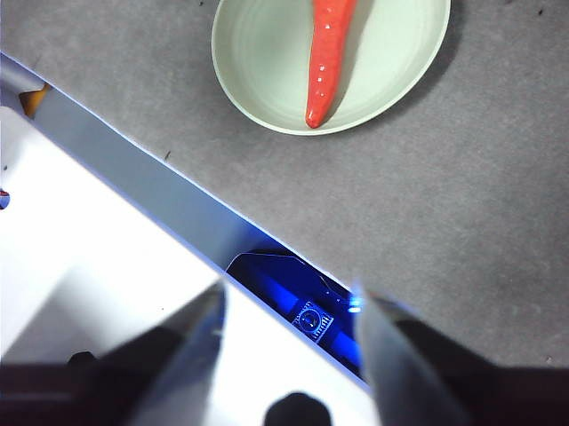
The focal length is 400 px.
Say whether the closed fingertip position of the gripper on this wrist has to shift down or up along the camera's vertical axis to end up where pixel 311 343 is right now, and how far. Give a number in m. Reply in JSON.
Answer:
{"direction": "down", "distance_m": 0.080}

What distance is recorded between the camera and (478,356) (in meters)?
0.085

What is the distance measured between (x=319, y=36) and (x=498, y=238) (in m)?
0.206

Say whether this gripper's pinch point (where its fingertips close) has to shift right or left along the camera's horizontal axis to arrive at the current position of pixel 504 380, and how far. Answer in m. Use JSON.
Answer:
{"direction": "right", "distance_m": 0.030}

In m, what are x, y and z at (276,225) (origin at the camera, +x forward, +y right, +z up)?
(0.338, -0.013, -0.012)

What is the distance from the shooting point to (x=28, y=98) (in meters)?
1.593

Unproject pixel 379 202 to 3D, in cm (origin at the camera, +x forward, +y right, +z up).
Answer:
(31.5, 6.9, 0.7)

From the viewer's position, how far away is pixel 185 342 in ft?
0.291

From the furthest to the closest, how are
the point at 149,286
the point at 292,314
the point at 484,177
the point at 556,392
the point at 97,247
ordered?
the point at 292,314 > the point at 97,247 > the point at 149,286 > the point at 484,177 > the point at 556,392

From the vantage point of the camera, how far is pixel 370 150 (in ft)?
1.069

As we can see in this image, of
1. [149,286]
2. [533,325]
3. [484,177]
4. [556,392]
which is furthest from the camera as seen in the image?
[149,286]

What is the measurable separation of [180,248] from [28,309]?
17.6 cm

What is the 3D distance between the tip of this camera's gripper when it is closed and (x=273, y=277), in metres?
0.885

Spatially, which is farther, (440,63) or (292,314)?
(292,314)

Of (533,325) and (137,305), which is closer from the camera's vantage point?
(533,325)

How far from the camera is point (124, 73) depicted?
0.421 metres

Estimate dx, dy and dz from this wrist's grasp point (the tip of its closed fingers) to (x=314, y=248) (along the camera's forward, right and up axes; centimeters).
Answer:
(19.0, 1.8, -0.4)

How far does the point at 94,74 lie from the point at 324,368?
1.240 ft

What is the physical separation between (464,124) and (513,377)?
282mm

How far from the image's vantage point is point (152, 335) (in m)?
0.091

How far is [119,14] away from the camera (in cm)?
43.9

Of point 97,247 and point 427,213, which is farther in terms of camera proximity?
point 97,247

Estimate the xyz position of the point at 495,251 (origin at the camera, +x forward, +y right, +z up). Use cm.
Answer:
(28.3, 14.3, -2.8)

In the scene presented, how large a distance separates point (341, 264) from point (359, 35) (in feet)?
0.647

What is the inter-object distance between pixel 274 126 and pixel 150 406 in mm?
282

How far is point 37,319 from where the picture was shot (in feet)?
1.286

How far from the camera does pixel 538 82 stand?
0.965 feet
